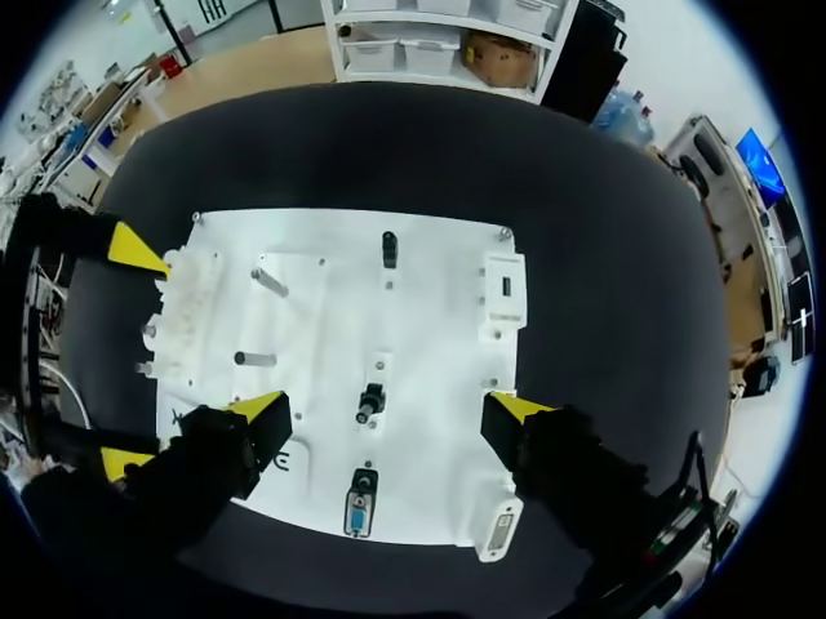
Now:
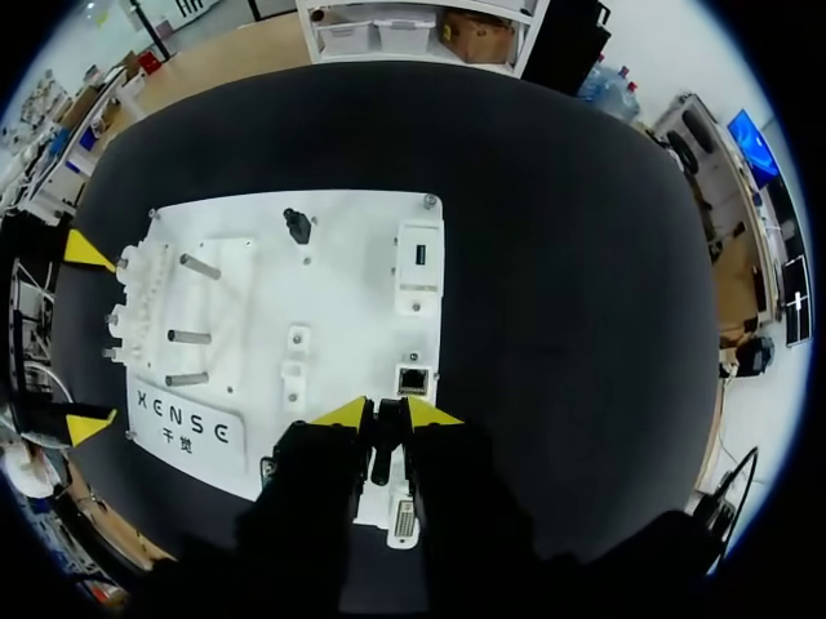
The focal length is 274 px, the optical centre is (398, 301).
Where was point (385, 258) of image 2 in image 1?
[466, 287]
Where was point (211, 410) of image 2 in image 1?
hidden
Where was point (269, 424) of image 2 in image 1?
[340, 452]
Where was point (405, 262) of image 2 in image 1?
[494, 293]
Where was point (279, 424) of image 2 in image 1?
[353, 452]
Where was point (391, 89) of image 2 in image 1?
[451, 116]
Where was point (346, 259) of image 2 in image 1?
[429, 286]
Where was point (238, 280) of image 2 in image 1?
[309, 299]
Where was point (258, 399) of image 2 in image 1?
[330, 424]
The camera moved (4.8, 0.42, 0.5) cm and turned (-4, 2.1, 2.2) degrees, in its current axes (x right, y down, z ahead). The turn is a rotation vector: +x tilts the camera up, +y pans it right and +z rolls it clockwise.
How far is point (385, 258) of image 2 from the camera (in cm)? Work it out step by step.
In image 1: (466, 287)
Lens distortion: small
Without the rotation = (466, 287) rotated by (4, -2.1, -2.2) degrees = (455, 266)
Disparity in x = 455 - 385 = 70 px
Pixels from centre = 455 - 398 = 57 px
Depth = (focal length · move right - pixels from centre · move ahead) / disparity = (274 · 4.8 - 57 · 0.5) / 70 = (1315.2 - 28.5) / 70 = 1286.7 / 70 = 18.4 cm
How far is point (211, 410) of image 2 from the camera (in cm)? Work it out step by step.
In image 1: hidden, so can't triangulate
Depth by eye ≈ 16.0 cm
